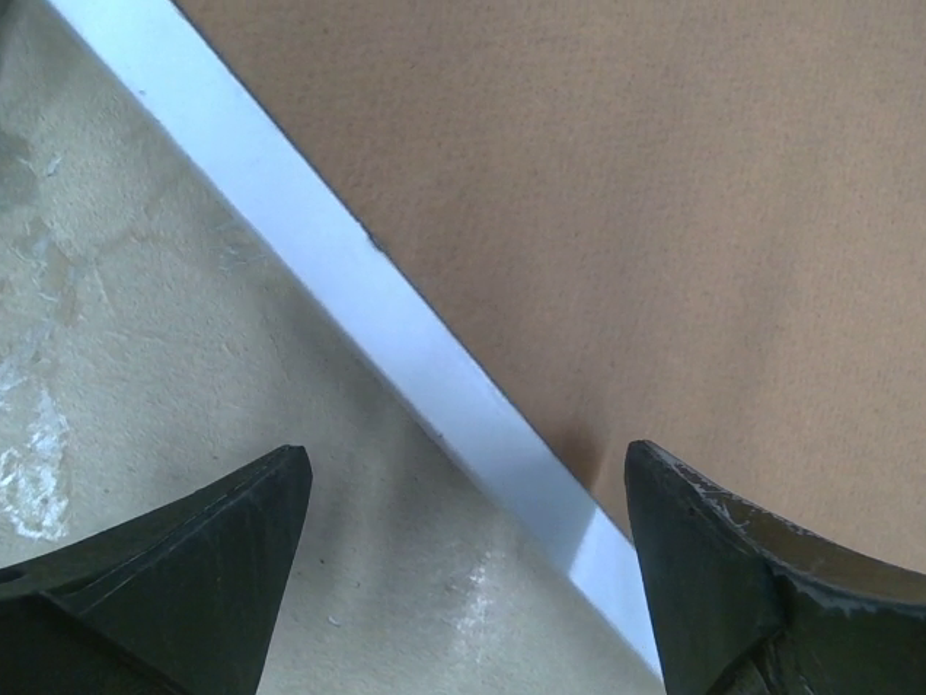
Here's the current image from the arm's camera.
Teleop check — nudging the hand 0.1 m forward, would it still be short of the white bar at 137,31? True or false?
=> False
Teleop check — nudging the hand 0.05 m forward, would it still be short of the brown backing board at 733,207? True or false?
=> True
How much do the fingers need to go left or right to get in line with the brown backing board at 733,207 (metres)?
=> 0.076 m to the right.
